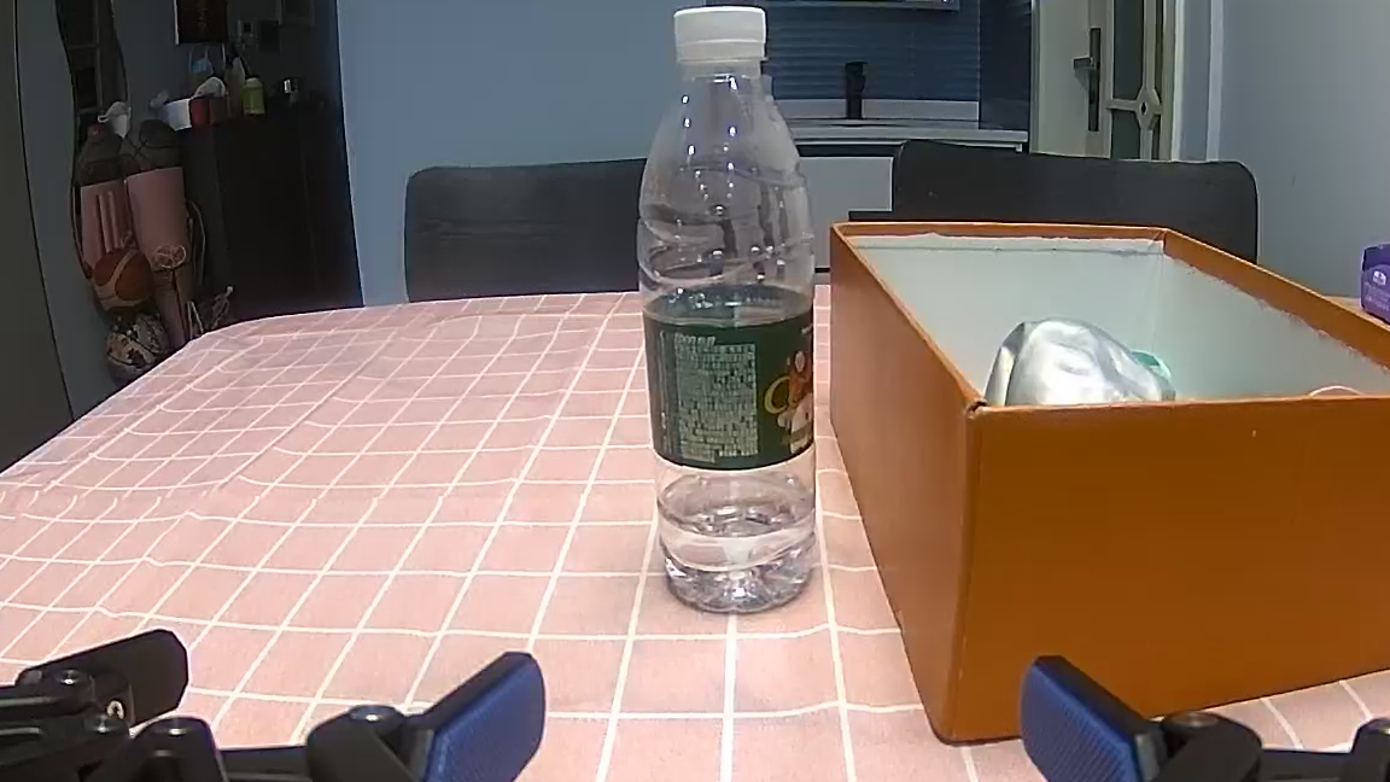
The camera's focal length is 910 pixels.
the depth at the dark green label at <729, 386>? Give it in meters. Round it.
About 0.32 m from the camera.

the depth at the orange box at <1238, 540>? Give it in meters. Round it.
About 0.26 m from the camera.

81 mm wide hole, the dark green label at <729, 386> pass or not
Yep.

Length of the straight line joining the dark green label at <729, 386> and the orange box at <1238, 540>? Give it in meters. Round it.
The distance is about 0.18 m.

